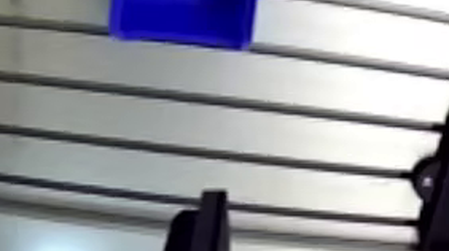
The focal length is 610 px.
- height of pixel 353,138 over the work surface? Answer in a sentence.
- Its height is 0 mm.
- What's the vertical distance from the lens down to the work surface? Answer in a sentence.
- The camera is at 491 mm.
